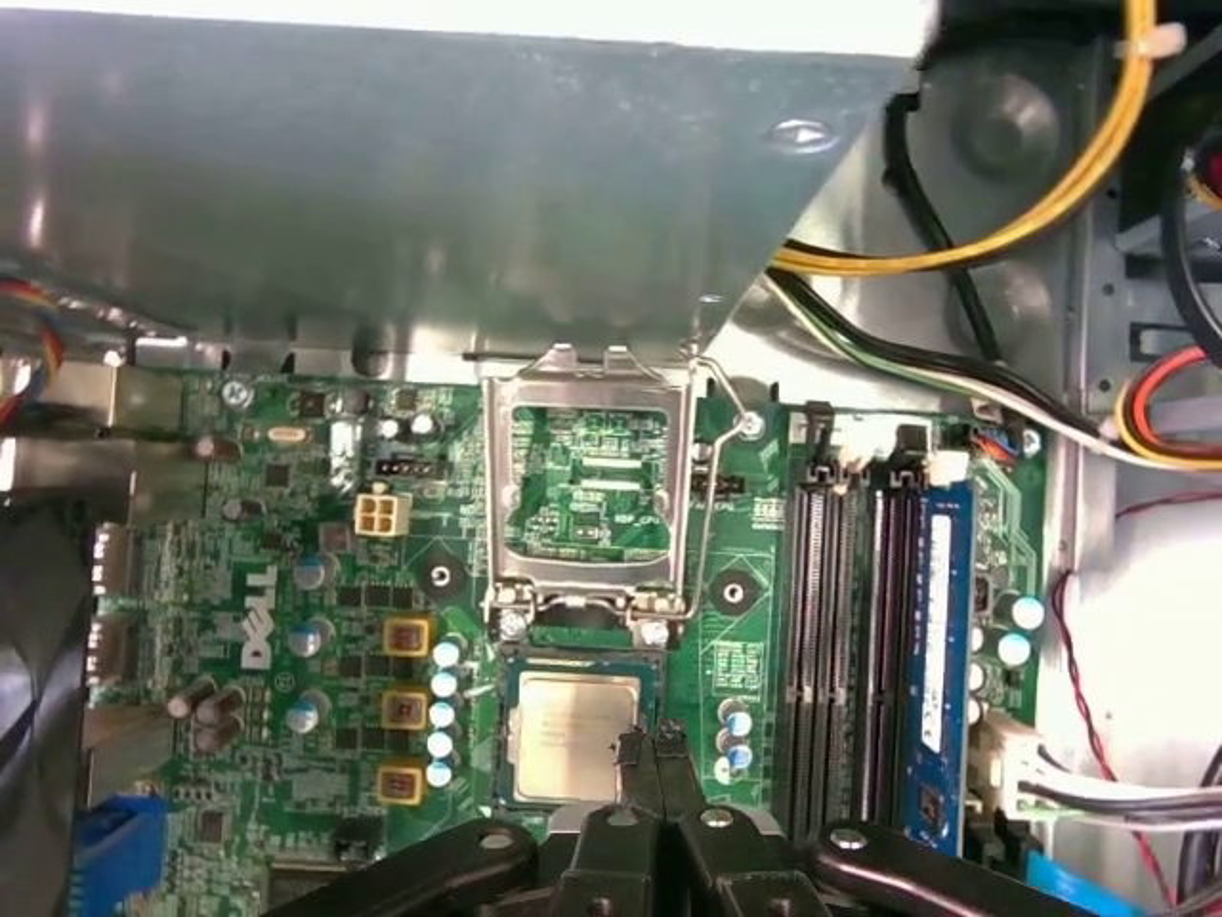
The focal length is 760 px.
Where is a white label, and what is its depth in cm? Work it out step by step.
Pixel: (940, 526)
Edge pixels: (930, 747), (941, 516)
Apparent size = √((941 − 930)² + (747 − 516)²) = 231 px
Physical size ≈ 5.3 cm
Depth = focal length × physical size / apparent size = 760 × 5.3 / 231 = 17.4 cm
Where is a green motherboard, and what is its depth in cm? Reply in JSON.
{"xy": [333, 554], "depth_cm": 19.4}
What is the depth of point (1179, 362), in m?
0.164
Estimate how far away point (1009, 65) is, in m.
0.210
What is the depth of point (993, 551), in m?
0.196
